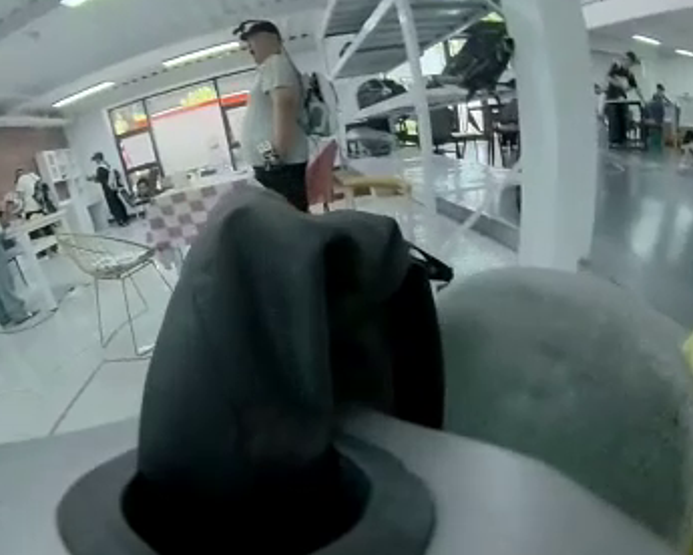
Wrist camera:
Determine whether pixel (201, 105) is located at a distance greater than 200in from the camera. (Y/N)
N
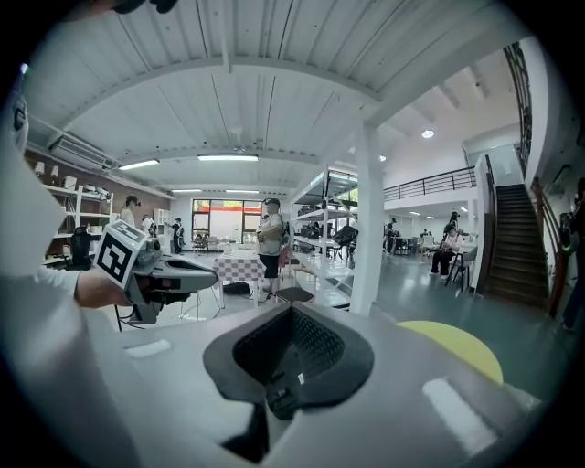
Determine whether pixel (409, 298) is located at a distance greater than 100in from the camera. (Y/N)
N
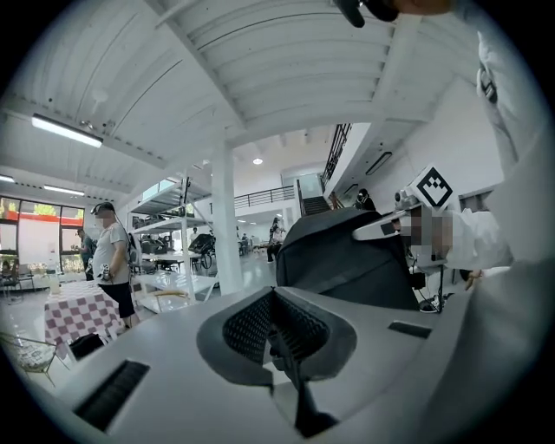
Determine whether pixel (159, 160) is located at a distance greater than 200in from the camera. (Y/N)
N
